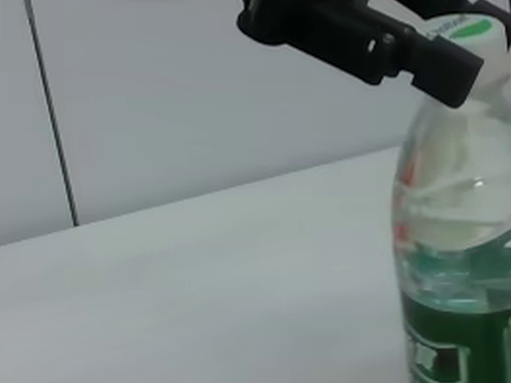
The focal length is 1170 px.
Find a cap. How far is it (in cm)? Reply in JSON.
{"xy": [479, 35], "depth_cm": 39.5}
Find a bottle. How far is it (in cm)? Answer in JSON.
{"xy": [475, 238], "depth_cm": 41.2}
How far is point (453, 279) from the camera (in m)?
0.414
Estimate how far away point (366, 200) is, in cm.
86.1
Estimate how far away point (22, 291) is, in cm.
78.1
